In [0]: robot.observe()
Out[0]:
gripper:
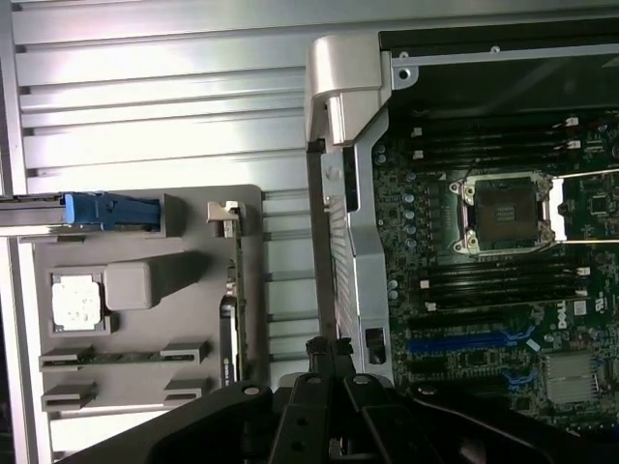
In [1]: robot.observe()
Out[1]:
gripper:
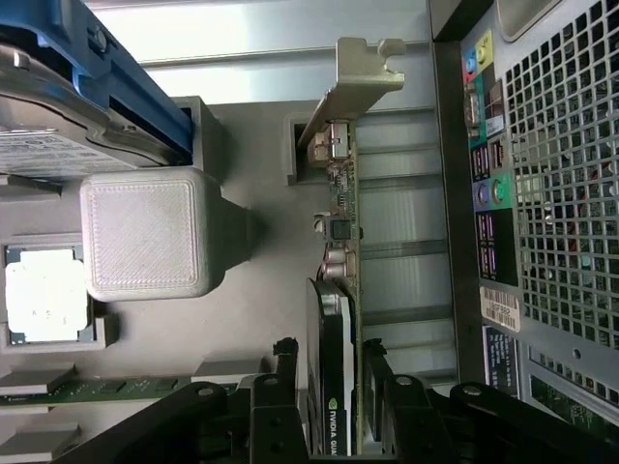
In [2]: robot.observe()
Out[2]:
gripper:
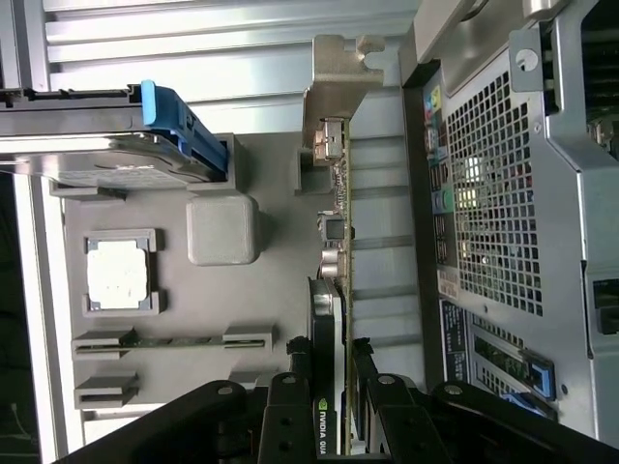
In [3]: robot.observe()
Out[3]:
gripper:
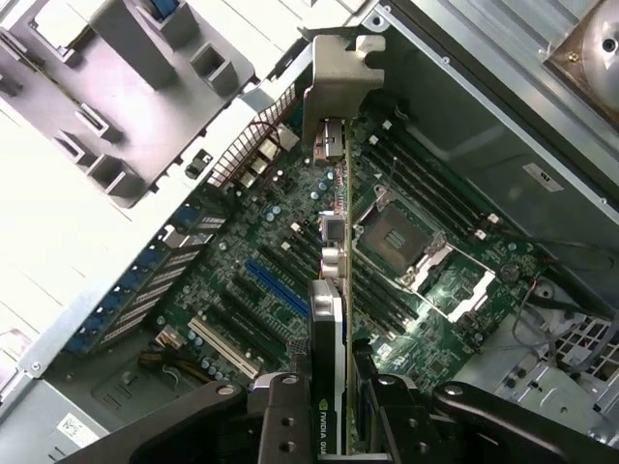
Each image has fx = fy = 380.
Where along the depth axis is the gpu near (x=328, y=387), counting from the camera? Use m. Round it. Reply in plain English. The camera sees the gpu near (x=328, y=387) at a depth of 0.13 meters.
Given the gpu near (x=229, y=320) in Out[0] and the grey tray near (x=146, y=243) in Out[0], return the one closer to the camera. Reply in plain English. Looking at the gpu near (x=229, y=320) in Out[0] and the grey tray near (x=146, y=243) in Out[0], the camera sits closer to the gpu.
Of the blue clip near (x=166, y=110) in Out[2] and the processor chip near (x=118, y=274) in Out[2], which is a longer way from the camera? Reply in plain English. Of the blue clip near (x=166, y=110) in Out[2] and the processor chip near (x=118, y=274) in Out[2], the one with the larger depth is the processor chip.
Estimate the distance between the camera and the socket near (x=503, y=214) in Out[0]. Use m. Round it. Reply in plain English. The socket near (x=503, y=214) in Out[0] lies at roughly 0.35 meters from the camera.
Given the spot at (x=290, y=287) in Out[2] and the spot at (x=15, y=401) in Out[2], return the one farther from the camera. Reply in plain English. Between the spot at (x=15, y=401) in Out[2] and the spot at (x=290, y=287) in Out[2], the one that lies farther from the camera is the spot at (x=15, y=401) in Out[2].
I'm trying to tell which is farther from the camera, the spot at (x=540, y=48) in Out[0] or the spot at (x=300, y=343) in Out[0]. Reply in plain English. Between the spot at (x=300, y=343) in Out[0] and the spot at (x=540, y=48) in Out[0], the one that lies farther from the camera is the spot at (x=300, y=343) in Out[0].
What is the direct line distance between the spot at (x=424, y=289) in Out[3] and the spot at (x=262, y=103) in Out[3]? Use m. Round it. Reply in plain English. The spot at (x=262, y=103) in Out[3] lies at a distance from the spot at (x=424, y=289) in Out[3] of about 0.25 meters.
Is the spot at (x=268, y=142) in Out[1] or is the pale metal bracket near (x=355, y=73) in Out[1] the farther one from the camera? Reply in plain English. Looking at the spot at (x=268, y=142) in Out[1] and the pale metal bracket near (x=355, y=73) in Out[1], the one further back is the spot at (x=268, y=142) in Out[1].
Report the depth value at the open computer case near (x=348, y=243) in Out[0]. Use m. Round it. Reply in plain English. The range from the camera to the open computer case near (x=348, y=243) in Out[0] is 0.22 meters.
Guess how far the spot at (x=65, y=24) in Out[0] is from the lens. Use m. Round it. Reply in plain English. From where the picture was taken, the spot at (x=65, y=24) in Out[0] is about 0.37 meters away.
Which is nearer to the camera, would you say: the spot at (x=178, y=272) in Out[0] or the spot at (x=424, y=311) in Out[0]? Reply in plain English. The spot at (x=178, y=272) in Out[0] and the spot at (x=424, y=311) in Out[0] differ in depth, and the closer of them is the spot at (x=178, y=272) in Out[0].
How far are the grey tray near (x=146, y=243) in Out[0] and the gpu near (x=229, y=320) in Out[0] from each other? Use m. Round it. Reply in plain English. A string stretched from the grey tray near (x=146, y=243) in Out[0] to the gpu near (x=229, y=320) in Out[0] would measure 0.13 meters.
